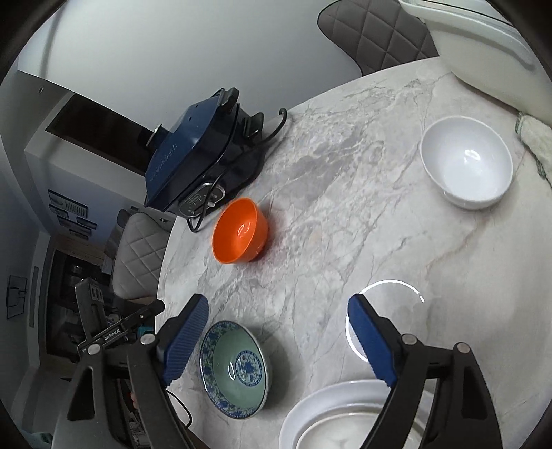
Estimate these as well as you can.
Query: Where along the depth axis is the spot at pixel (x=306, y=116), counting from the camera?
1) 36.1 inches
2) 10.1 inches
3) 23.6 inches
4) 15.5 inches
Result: 4)
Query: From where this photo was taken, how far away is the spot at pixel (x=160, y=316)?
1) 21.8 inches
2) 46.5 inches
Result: 1)
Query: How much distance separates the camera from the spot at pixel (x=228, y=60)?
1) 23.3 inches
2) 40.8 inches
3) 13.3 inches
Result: 1)
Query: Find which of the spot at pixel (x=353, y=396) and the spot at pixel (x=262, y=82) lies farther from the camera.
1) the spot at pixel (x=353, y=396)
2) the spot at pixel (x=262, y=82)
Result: 2)
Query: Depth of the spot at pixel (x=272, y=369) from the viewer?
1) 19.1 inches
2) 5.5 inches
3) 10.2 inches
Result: 3)
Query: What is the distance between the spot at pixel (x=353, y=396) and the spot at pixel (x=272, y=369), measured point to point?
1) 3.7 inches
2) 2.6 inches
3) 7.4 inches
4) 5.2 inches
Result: 4)
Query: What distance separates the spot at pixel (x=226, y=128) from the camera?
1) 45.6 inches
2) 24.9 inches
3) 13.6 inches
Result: 3)
